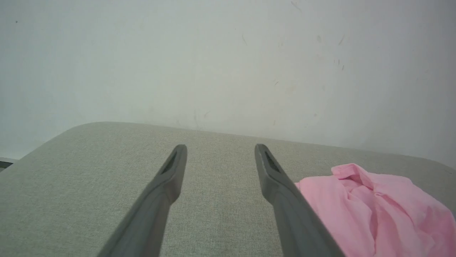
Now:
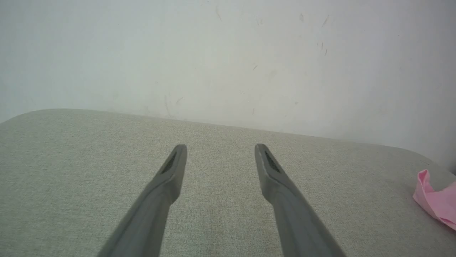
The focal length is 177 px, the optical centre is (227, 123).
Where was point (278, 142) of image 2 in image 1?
[300, 151]
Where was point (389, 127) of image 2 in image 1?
[410, 137]
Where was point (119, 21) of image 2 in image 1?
[158, 47]
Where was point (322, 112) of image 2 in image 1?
[341, 123]
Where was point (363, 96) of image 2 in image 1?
[381, 107]
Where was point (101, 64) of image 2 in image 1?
[141, 83]
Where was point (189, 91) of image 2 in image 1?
[215, 105]
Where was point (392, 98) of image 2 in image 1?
[411, 109]
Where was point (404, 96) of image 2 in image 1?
[423, 106]
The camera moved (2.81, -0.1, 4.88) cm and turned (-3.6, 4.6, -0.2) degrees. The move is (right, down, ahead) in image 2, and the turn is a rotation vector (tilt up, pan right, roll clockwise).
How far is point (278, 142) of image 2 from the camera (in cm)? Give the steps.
In image 1: (300, 151)
Lens distortion: small
Corrected for the turn = (300, 151) rotated by (3.6, -4.6, 0.2) degrees = (283, 139)
Parallax in x = 283 - 278 = 5 px, too small to triangulate
Depth by eye ≈ 37.6 cm
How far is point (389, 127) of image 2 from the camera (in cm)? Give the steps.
In image 1: (410, 137)
Lens distortion: too large to triangulate
Depth by eye ≈ 61.0 cm
